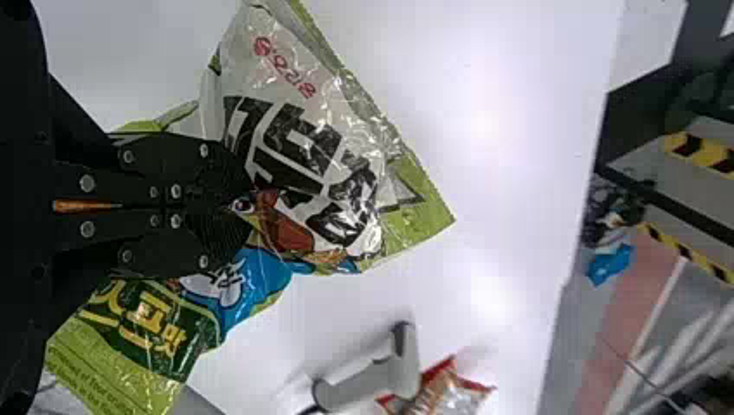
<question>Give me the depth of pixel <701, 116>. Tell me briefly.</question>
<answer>That's 1.99 metres.</answer>
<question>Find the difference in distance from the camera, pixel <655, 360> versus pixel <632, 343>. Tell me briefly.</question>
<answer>Just about 0.99 metres.</answer>
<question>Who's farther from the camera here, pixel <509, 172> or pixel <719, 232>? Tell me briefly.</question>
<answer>Pixel <719, 232>, by depth.</answer>
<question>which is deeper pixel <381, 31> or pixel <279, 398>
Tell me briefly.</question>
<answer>Pixel <279, 398> is deeper.</answer>
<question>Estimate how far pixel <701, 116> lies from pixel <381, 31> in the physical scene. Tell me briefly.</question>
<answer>That's roughly 2.48 metres.</answer>
